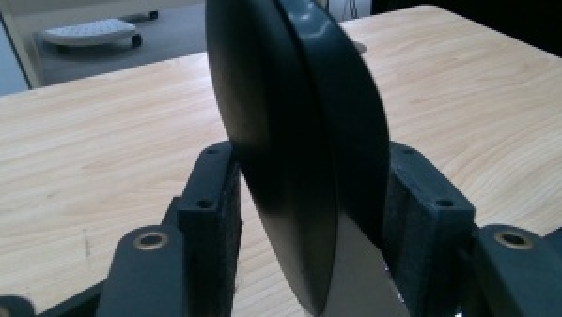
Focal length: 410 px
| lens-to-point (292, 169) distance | 8 cm |
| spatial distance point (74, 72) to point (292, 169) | 190 cm |
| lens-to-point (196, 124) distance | 44 cm |
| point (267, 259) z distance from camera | 31 cm |
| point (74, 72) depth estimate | 171 cm |
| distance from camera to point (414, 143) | 43 cm |
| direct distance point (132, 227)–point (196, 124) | 15 cm |
